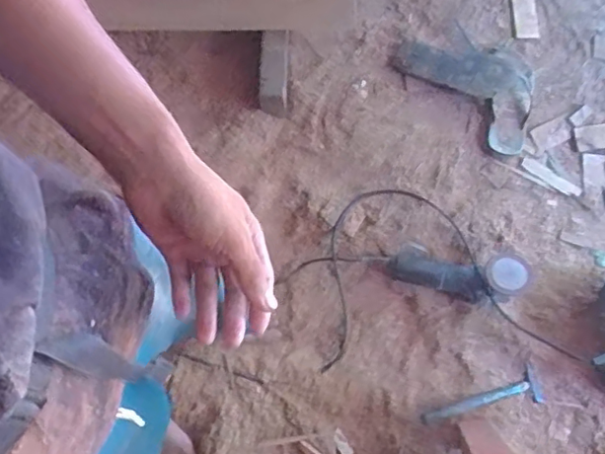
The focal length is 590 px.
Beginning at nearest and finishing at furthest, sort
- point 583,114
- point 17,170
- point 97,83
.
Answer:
point 17,170
point 97,83
point 583,114

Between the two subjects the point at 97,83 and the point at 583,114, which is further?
the point at 583,114

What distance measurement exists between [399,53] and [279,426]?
83.4 centimetres

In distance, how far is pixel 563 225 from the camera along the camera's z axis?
1.171m

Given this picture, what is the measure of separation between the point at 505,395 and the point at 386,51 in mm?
772

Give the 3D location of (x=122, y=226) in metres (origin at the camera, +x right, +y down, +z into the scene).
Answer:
(-0.149, 0.000, 0.502)

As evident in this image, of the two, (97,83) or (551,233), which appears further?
(551,233)

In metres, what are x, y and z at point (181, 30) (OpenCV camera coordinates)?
(-0.261, -0.426, 1.296)

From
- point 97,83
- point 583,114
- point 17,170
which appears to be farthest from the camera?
point 583,114

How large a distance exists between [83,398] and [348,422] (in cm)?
86.9

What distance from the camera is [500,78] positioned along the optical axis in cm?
119.0

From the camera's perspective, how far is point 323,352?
1225 mm

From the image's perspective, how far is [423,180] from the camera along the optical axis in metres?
1.244

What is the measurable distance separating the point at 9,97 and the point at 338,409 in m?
0.918

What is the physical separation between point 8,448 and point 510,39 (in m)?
1.152

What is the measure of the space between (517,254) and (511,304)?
110mm

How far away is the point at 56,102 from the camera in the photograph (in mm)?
406

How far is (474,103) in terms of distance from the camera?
4.031 feet

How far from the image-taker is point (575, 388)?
1111mm

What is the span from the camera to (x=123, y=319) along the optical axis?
0.480 metres

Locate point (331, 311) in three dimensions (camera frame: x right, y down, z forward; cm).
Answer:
(6.1, 17.9, 125.2)

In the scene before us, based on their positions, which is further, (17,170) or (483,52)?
(483,52)

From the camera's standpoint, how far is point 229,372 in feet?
4.070
